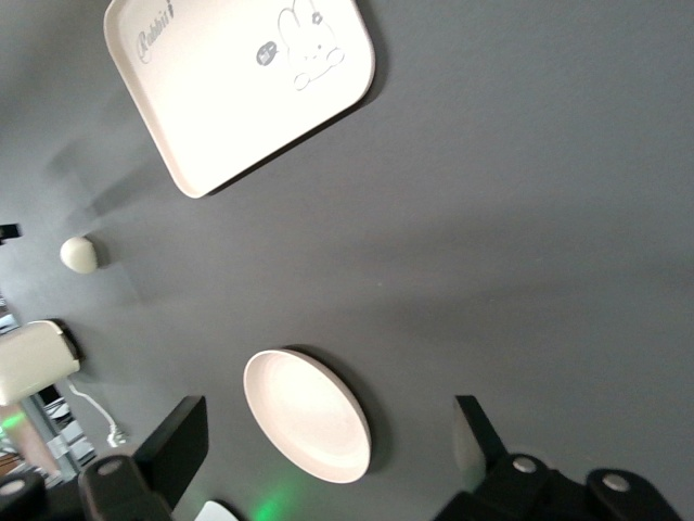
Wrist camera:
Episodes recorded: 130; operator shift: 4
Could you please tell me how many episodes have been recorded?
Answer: 130 episodes have been recorded.
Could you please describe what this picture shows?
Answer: A pale tray with a rabbit drawing, an oval white dish and a small rounded cream object sit on a grey surface, with black gripper parts at the bottom edge and some other items at the left.
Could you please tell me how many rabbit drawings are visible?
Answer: There is one rabbit drawing.
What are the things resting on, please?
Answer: A plain grey surface.
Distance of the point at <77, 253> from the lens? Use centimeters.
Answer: ~71.7 cm
